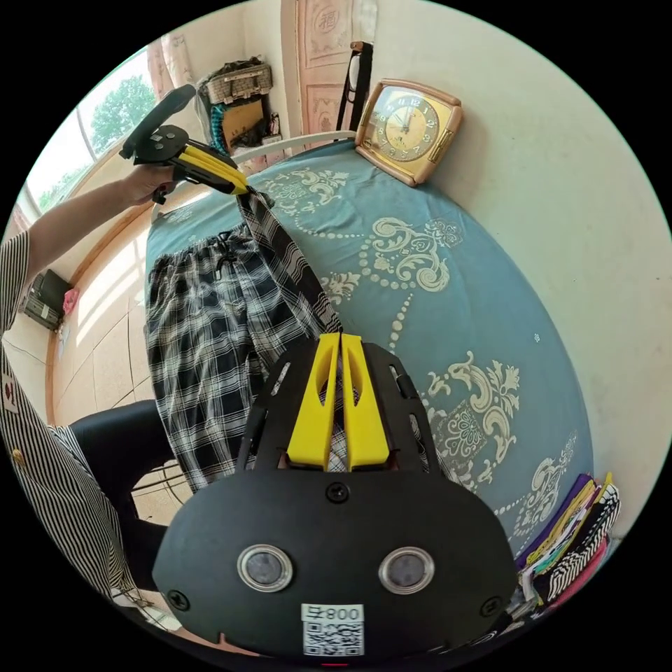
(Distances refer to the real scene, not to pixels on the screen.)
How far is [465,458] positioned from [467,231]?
0.507 metres

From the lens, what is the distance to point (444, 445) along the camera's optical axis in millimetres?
250

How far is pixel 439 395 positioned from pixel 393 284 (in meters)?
0.204

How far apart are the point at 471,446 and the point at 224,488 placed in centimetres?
35.3

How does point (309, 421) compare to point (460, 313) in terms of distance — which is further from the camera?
point (460, 313)

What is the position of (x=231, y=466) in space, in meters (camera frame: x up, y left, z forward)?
(-0.181, 0.152, 0.225)

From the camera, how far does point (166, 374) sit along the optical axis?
0.261 meters

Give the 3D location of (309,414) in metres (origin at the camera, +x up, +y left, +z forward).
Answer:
(-0.028, 0.010, 0.071)

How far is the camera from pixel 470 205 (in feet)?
1.266

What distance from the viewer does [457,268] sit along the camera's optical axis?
0.348 meters

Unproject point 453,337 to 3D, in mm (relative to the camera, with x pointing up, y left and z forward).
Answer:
(6, -202, 304)

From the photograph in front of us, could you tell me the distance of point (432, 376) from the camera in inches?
11.20

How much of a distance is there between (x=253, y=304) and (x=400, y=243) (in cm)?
31.0

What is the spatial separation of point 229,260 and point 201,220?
8.82 inches

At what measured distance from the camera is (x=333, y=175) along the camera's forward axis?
44.9 centimetres

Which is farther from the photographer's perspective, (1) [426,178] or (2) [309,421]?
(1) [426,178]

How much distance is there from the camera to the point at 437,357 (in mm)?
294

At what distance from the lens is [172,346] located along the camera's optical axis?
0.925 feet

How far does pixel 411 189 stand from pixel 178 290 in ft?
2.092

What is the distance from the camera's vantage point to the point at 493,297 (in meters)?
0.329

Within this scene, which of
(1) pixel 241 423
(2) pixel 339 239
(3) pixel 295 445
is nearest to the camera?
(3) pixel 295 445

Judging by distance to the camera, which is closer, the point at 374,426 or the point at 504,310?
the point at 374,426

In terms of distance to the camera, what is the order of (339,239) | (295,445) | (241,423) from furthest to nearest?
(339,239)
(241,423)
(295,445)
